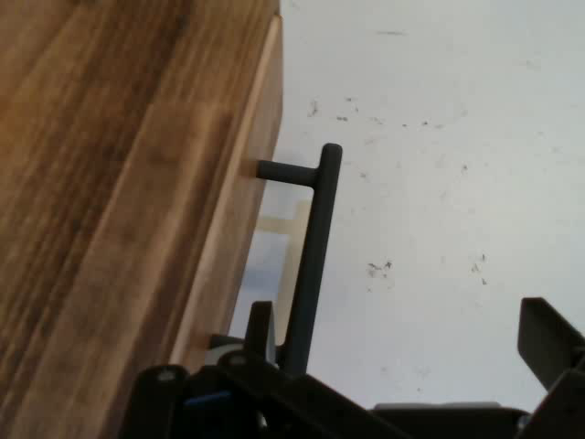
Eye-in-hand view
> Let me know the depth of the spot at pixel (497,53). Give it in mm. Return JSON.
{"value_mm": 531}
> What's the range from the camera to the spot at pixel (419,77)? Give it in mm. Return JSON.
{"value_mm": 514}
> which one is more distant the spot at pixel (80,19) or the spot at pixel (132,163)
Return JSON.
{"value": "spot at pixel (80,19)"}
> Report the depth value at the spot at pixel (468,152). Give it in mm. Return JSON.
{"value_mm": 465}
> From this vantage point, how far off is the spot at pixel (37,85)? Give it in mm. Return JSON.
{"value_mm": 299}
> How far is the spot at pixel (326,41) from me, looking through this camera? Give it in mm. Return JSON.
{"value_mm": 541}
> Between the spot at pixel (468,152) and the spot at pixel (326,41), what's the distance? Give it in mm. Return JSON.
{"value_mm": 180}
